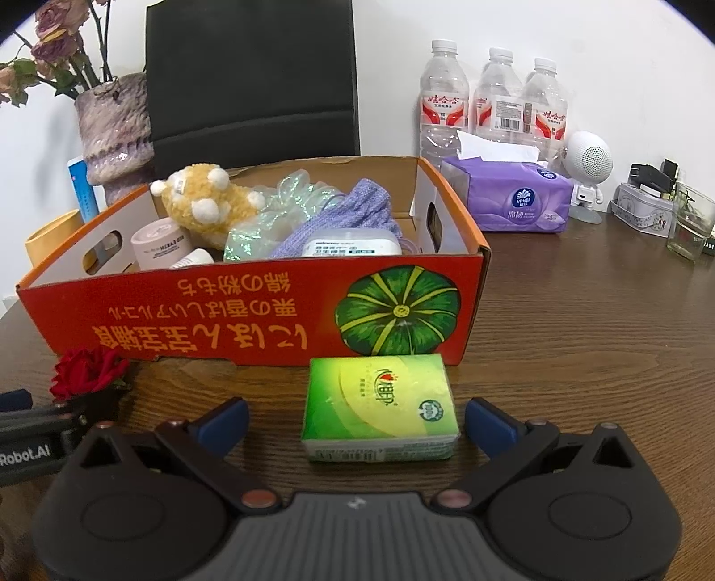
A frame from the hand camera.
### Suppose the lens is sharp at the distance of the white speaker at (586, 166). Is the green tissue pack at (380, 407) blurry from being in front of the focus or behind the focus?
in front of the focus

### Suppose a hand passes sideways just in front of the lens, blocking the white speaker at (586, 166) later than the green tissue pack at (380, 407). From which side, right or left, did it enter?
left

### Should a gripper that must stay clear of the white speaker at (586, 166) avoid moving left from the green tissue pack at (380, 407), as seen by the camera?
no

